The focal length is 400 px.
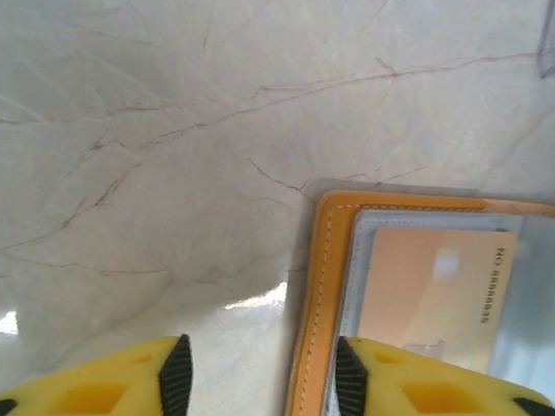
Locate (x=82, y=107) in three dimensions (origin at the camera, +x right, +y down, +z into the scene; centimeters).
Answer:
(-4.0, -2.1, 8.1)

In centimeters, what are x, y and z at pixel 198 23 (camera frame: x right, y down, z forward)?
(-1.7, -4.0, 8.6)

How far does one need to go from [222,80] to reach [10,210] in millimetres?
53

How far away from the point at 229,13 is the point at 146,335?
0.258 feet

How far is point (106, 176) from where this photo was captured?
8.7cm

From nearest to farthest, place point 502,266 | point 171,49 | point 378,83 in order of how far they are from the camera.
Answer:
1. point 171,49
2. point 378,83
3. point 502,266

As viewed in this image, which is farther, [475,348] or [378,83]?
[475,348]

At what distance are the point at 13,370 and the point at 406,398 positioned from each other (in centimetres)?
8.5

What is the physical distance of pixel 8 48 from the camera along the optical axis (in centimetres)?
7.4

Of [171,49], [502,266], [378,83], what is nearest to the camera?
[171,49]

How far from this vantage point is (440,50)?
11.1 cm

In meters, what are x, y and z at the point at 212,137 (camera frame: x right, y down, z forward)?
(-0.015, -0.017, 0.093)

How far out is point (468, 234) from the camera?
0.407 ft

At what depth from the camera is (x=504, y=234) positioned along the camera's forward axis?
129 mm

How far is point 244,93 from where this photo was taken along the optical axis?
0.307 feet

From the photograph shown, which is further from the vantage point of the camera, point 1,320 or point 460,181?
point 460,181

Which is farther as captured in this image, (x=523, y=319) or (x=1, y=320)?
(x=523, y=319)

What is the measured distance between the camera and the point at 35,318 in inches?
3.47

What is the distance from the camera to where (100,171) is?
0.086 metres

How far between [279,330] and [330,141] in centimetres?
5.4

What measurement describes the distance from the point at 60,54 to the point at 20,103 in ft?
0.041

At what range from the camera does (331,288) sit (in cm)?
11.1

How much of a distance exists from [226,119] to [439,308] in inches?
3.39
